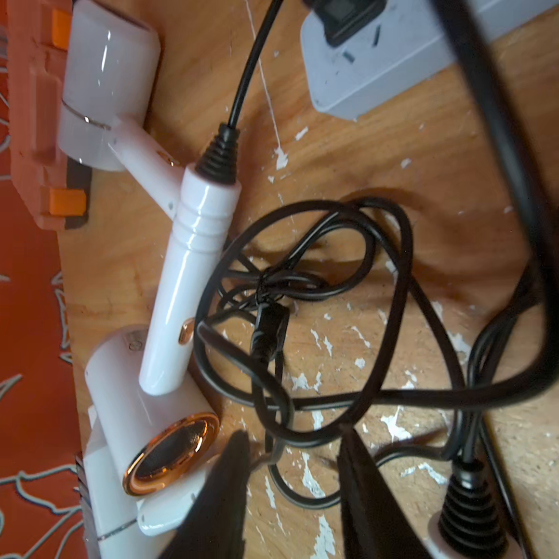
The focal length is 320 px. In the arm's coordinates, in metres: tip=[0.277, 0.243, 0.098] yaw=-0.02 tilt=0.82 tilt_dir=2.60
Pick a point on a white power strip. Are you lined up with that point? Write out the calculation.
White power strip: pixel (397, 51)
Spot straight below the gripper: (416, 363)
Error right in the image ≈ -0.001 m
Error up in the image ≈ 0.124 m
Image right, in the arm's axes = (cos(yaw), sin(yaw)) = (cos(-0.02), sin(-0.02)) = (1.000, -0.020)
Image up, in the arm's axes = (-sin(yaw), cos(yaw)) = (0.020, 1.000)
Move = error right × image right + error up × image up = -0.001 × (1.000, -0.020) + 0.124 × (0.020, 1.000) = (0.001, 0.124) m
Target = tip + move = (0.277, 0.243) + (0.001, 0.124) = (0.278, 0.367) m
Length of the move = √(0.001² + 0.124²) = 0.124 m
Lined up (within 0.02 m)? 0.124 ≥ 0.02, so no
